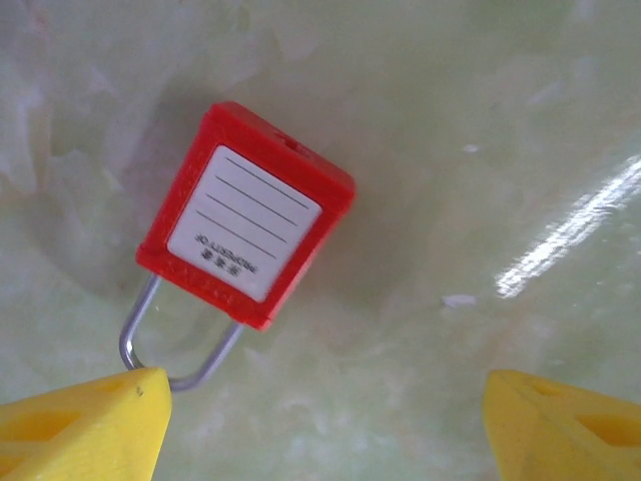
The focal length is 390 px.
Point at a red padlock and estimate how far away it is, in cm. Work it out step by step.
Position in the image: (250, 209)
Opposite edges: (155, 217), (284, 300)
Size in the image = √((284 − 155)² + (300 − 217)²) = 153 px
Actual size ≈ 3.7 cm
Depth = focal length × actual size / size in the image = 390 × 3.7 / 153 = 9.4 cm
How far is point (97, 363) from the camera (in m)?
0.14
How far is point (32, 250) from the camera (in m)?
0.12
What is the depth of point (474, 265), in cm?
11.6
